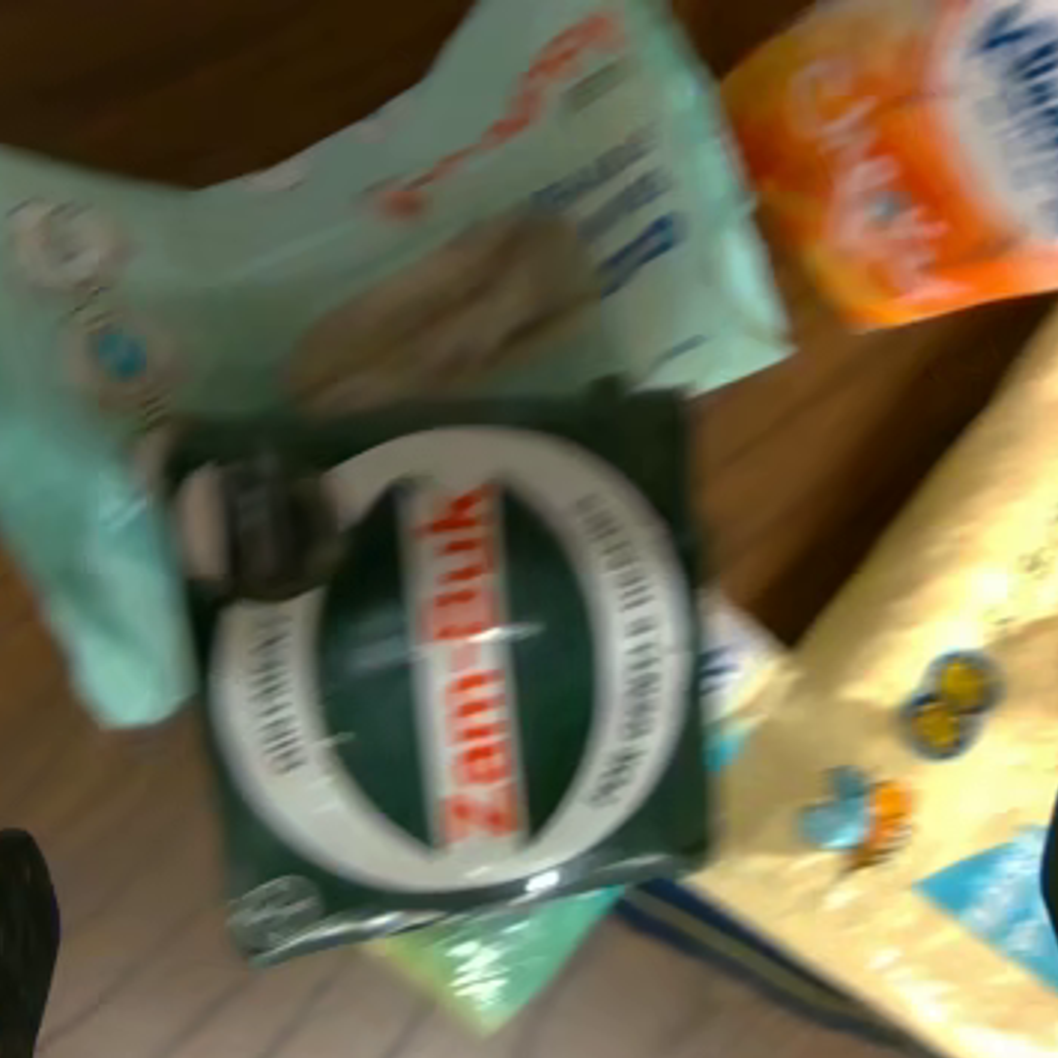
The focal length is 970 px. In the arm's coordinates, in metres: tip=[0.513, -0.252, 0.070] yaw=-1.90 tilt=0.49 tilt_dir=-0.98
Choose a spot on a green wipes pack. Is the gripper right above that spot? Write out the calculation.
Green wipes pack: at (46, 252)
Going straight down, the gripper lands at: (463, 819)
Error right in the image ≈ -0.046 m
Error up in the image ≈ 0.067 m
Image right, in the arm's axes = (cos(yaw), sin(yaw)) = (cos(-1.90), sin(-1.90)) = (-0.323, -0.946)
Image up, in the arm's axes = (-sin(yaw), cos(yaw)) = (0.946, -0.323)
Move = error right × image right + error up × image up = -0.046 × (-0.323, -0.946) + 0.067 × (0.946, -0.323) = (0.078, 0.022) m
Target = tip + move = (0.513, -0.252) + (0.078, 0.022) = (0.591, -0.230) m
Distance to move = √(0.078² + 0.022²) = 0.081 m
Lined up (within 0.02 m)? 0.081 ≥ 0.02, so no
